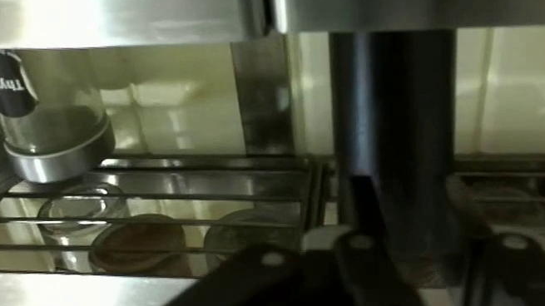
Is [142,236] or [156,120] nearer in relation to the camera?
[142,236]

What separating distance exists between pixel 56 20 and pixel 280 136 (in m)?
0.14

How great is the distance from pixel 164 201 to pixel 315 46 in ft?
0.33

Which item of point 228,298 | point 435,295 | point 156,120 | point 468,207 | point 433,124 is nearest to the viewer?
point 228,298

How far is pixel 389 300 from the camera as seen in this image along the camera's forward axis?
0.10m

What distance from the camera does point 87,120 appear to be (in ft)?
0.86

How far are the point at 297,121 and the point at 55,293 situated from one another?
13.1 cm

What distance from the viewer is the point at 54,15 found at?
0.18 metres

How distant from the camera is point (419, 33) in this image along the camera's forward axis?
17.4cm

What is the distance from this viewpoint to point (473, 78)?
0.27 metres

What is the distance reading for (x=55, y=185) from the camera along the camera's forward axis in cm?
30.9

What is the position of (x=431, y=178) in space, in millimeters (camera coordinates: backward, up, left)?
(-198, -8, -52)

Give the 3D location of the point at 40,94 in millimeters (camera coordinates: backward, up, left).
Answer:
(-245, 23, 92)

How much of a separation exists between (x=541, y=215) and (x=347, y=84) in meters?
0.13

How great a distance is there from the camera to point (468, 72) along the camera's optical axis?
0.27 m

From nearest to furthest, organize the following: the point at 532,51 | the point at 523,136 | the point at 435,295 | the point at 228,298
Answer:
the point at 228,298
the point at 435,295
the point at 532,51
the point at 523,136

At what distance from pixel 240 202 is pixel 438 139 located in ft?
0.39

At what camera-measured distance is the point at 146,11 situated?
0.18 metres

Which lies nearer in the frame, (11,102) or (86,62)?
(11,102)

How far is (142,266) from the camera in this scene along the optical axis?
0.25 metres

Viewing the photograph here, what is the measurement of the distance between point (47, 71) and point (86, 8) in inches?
2.93

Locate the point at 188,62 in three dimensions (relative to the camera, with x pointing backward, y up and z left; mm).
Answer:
(-283, 42, 39)

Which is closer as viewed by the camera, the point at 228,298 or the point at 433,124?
the point at 228,298
